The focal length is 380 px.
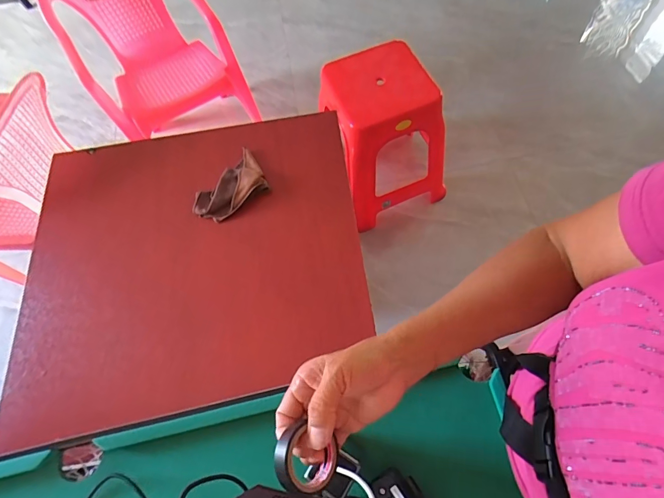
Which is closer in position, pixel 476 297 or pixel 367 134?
pixel 476 297

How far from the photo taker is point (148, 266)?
0.81 meters

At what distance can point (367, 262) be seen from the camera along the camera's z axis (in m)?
1.37

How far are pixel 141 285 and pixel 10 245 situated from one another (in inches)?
27.71

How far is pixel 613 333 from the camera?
242 millimetres

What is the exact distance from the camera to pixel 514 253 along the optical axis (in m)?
0.34

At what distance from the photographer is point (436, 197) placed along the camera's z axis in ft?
4.64

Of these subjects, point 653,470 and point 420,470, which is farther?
point 420,470

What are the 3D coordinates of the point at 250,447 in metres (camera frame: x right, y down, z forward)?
(-0.119, 0.293, 0.581)

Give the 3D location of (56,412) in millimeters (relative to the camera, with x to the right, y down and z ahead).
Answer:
(-499, 299, 750)

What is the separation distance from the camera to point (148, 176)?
0.94 meters

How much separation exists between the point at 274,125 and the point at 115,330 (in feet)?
1.89

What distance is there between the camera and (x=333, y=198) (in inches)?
34.19

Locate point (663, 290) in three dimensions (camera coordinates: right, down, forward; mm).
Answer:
(200, 25, 215)

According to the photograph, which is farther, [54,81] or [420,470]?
[54,81]

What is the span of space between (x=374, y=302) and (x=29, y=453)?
0.93 m

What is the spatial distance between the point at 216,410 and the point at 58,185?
70.1 cm

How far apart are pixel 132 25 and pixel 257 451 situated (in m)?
1.57

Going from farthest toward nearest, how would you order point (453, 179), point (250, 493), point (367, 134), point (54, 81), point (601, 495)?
point (54, 81), point (453, 179), point (367, 134), point (250, 493), point (601, 495)

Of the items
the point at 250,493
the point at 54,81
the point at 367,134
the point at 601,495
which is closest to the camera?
the point at 601,495

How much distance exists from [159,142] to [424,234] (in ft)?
2.96

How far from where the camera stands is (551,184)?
1.32m

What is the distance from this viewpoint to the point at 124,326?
80.4 centimetres
